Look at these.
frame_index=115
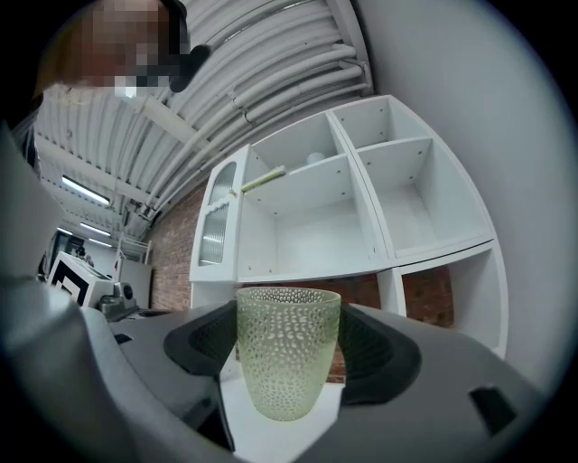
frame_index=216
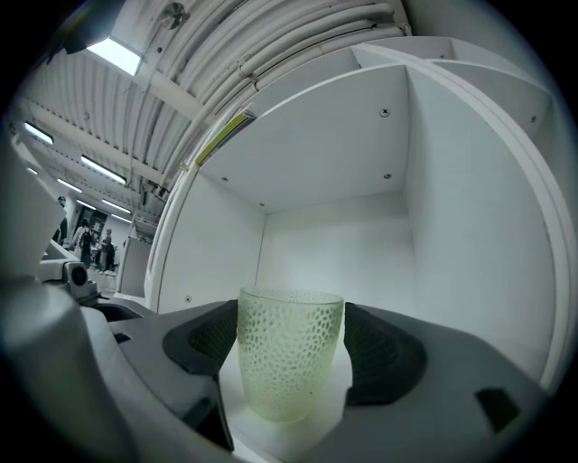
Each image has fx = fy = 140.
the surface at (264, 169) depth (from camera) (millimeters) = 250
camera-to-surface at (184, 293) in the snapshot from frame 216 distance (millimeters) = 215
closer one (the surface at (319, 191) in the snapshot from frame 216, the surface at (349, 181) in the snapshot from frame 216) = surface at (349, 181) in the snapshot from frame 216
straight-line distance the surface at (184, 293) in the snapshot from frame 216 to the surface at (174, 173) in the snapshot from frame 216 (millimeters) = 2232
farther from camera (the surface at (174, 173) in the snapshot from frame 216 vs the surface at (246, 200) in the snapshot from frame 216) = surface at (174, 173) in the snapshot from frame 216
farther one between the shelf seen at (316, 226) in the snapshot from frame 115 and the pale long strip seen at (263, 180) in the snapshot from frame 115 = shelf
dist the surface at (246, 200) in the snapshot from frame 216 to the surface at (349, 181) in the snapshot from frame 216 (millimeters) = 266
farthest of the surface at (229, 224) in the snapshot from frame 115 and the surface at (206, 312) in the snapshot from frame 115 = surface at (229, 224) in the snapshot from frame 115
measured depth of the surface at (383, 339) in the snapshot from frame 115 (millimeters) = 43
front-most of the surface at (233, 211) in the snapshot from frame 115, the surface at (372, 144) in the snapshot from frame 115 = surface at (233, 211) in the snapshot from frame 115
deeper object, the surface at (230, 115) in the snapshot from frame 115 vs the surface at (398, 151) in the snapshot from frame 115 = surface at (230, 115) in the snapshot from frame 115
